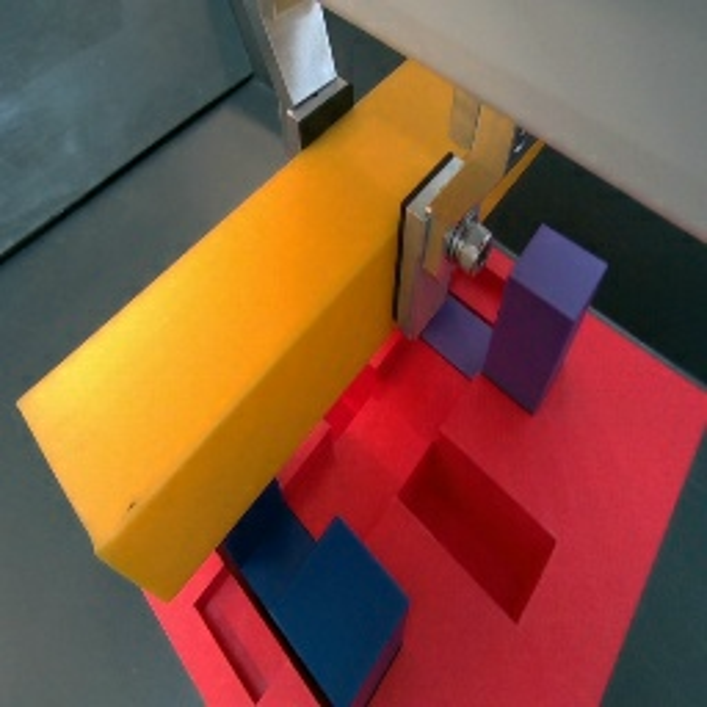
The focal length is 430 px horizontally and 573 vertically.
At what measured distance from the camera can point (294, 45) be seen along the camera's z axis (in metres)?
0.119

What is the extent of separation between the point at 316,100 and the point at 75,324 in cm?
28.0

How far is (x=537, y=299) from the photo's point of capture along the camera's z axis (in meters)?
0.175

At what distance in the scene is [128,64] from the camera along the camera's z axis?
16.00 inches

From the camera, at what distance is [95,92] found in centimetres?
39.3

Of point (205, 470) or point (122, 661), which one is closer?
point (205, 470)

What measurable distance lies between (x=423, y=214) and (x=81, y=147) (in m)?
0.398

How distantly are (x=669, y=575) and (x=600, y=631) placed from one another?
92mm

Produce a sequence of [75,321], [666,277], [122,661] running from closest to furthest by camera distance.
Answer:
[122,661] < [666,277] < [75,321]

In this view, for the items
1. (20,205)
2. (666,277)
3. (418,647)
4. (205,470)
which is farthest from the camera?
(20,205)

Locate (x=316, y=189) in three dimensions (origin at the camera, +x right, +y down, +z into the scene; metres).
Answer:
(-0.008, -0.034, 0.120)

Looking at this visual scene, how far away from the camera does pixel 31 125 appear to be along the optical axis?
1.213 ft

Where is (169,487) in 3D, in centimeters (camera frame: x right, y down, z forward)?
(-3.5, 2.0, 8.6)

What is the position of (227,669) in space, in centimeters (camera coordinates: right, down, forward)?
(-4.6, 9.3, 16.8)

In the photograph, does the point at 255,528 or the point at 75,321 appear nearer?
the point at 255,528

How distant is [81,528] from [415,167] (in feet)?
0.818

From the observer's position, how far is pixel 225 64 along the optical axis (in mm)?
447

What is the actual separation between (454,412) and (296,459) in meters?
0.079

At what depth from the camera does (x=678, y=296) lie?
26.6 centimetres

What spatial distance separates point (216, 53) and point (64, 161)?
0.555 ft

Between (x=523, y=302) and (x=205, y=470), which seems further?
(x=523, y=302)

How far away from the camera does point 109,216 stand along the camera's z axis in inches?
14.93

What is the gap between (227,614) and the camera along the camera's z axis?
0.187 m
